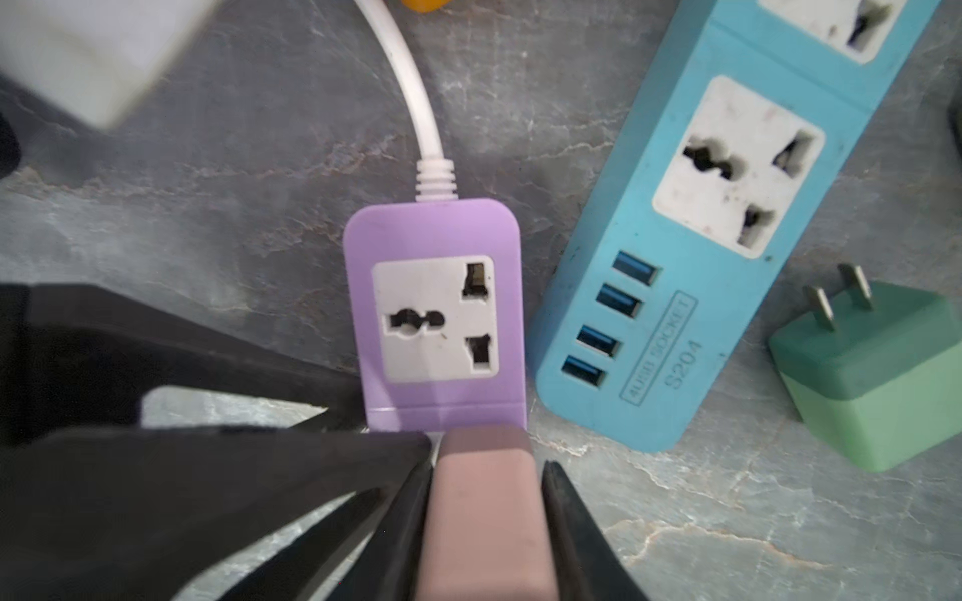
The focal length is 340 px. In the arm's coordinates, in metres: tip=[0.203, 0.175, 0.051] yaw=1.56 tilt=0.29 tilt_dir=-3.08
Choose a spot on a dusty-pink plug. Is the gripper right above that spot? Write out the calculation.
Dusty-pink plug: at (484, 520)
Where the gripper would land: (483, 405)
Gap right in the image ~ 0.001 m
Gap up in the image ~ 0.010 m (as if seen from straight overhead; perspective puts the point's pixel below the landing spot)
Image right, in the arm's axes = (cos(yaw), sin(yaw)) = (cos(1.56), sin(1.56)) = (0.011, 1.000)
Image up, in the arm's axes = (-sin(yaw), cos(yaw)) = (-1.000, 0.011)
Move = gap right * image right + gap up * image up = 0.001 * (0.011, 1.000) + 0.010 * (-1.000, 0.011) = (-0.010, 0.001) m
Goal = tip + move = (0.203, 0.175) + (-0.010, 0.001) = (0.193, 0.176) m
Length of the move = sqrt((-0.010)**2 + 0.001**2) = 0.010 m
Lined up (within 0.02 m)? 0.010 < 0.02, so yes
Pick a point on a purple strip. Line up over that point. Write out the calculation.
Purple strip: at (437, 234)
Where the gripper would land: (483, 405)
Gap right in the image ~ -0.012 m
Gap up in the image ~ 0.064 m
Image right, in the arm's axes = (cos(yaw), sin(yaw)) = (cos(1.56), sin(1.56)) = (0.011, 1.000)
Image up, in the arm's axes = (-sin(yaw), cos(yaw)) = (-1.000, 0.011)
Move = gap right * image right + gap up * image up = -0.012 * (0.011, 1.000) + 0.064 * (-1.000, 0.011) = (-0.064, -0.011) m
Goal = tip + move = (0.203, 0.175) + (-0.064, -0.011) = (0.139, 0.164) m
Length of the move = sqrt((-0.064)**2 + (-0.011)**2) = 0.065 m
Lined up already (within 0.02 m)? 0.065 >= 0.02, so no
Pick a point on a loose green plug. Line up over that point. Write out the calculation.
Loose green plug: at (880, 374)
Where the gripper would land: (483, 405)
Gap right in the image ~ 0.121 m
Gap up in the image ~ 0.024 m
Image right, in the arm's axes = (cos(yaw), sin(yaw)) = (cos(1.56), sin(1.56)) = (0.011, 1.000)
Image up, in the arm's axes = (-sin(yaw), cos(yaw)) = (-1.000, 0.011)
Move = gap right * image right + gap up * image up = 0.121 * (0.011, 1.000) + 0.024 * (-1.000, 0.011) = (-0.023, 0.121) m
Goal = tip + move = (0.203, 0.175) + (-0.023, 0.121) = (0.180, 0.296) m
Length of the move = sqrt((-0.023)**2 + 0.121**2) = 0.123 m
Lined up already (within 0.02 m)? 0.123 >= 0.02, so no
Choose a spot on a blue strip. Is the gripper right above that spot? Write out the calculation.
Blue strip: at (677, 312)
Where the gripper would land: (483, 405)
Gap right in the image ~ 0.056 m
Gap up in the image ~ 0.044 m
Image right, in the arm's axes = (cos(yaw), sin(yaw)) = (cos(1.56), sin(1.56)) = (0.011, 1.000)
Image up, in the arm's axes = (-sin(yaw), cos(yaw)) = (-1.000, 0.011)
Move = gap right * image right + gap up * image up = 0.056 * (0.011, 1.000) + 0.044 * (-1.000, 0.011) = (-0.043, 0.056) m
Goal = tip + move = (0.203, 0.175) + (-0.043, 0.056) = (0.160, 0.231) m
Length of the move = sqrt((-0.043)**2 + 0.056**2) = 0.071 m
Lined up (within 0.02 m)? 0.071 >= 0.02, so no
